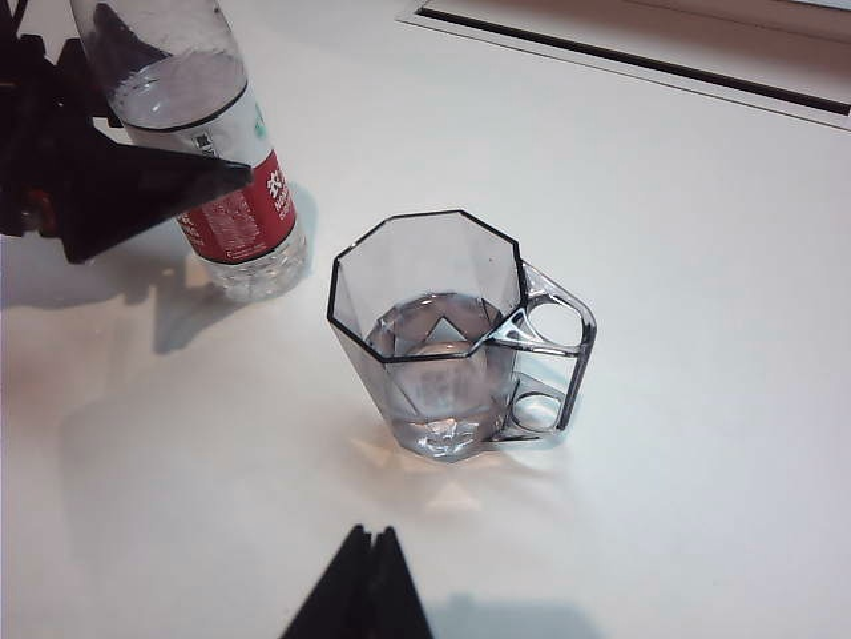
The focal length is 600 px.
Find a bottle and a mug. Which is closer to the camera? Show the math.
Bottle: at (166, 65), depth ≈ 25.8 cm
Mug: at (432, 300), depth ≈ 29.4 cm
Compare the depths: 25.8 < 29.4
Closer to the camera: bottle
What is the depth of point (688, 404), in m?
0.307
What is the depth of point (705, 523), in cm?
27.1
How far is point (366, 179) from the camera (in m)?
0.438
